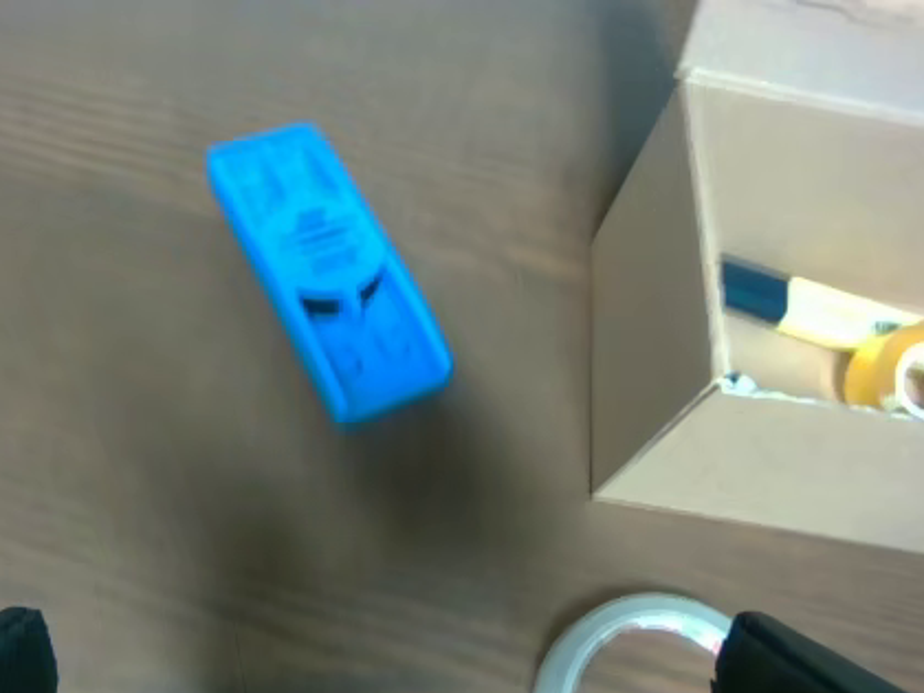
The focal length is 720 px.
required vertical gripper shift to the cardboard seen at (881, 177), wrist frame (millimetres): up by 25
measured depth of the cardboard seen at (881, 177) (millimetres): 293
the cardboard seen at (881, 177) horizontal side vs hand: right
